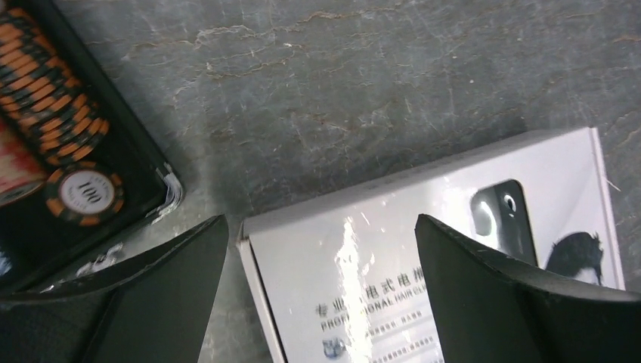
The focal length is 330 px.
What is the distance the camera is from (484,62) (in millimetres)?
285

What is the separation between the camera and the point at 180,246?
0.10 meters

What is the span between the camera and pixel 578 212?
0.24 m

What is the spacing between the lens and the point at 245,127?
23.9cm

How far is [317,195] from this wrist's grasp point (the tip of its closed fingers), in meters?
0.11

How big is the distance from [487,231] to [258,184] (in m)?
0.17

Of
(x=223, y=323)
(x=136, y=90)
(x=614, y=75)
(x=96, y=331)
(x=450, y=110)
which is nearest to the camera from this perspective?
(x=96, y=331)

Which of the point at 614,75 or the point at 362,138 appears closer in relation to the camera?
the point at 362,138

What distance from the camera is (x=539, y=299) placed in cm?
6.5

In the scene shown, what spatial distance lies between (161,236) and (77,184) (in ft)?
0.20

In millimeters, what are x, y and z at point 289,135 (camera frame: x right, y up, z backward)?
(-27, 36, -247)

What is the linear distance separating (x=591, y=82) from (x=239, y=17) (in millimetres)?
332

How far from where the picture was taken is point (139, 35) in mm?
218

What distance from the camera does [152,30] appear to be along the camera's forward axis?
0.22 metres

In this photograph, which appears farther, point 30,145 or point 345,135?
point 345,135

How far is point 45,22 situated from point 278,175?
159 millimetres

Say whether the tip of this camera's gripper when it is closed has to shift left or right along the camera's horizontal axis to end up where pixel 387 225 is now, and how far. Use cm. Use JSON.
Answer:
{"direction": "right", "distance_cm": 4.0}

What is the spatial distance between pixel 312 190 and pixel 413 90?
0.12 metres

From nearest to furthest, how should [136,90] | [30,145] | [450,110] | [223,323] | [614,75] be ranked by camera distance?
[30,145]
[136,90]
[223,323]
[450,110]
[614,75]

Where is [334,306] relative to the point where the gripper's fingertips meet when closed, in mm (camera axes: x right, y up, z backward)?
(7, -57, -49)

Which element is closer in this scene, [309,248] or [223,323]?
[309,248]

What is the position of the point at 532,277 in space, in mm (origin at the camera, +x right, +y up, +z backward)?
(51, -23, -80)

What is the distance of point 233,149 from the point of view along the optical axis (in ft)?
0.78

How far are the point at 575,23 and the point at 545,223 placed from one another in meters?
0.21

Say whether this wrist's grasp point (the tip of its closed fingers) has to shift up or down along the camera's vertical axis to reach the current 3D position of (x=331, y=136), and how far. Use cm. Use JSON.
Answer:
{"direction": "up", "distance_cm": 5.4}

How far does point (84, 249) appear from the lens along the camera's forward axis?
18.4cm

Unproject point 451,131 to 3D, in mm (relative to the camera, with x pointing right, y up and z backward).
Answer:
(108, 45, -281)
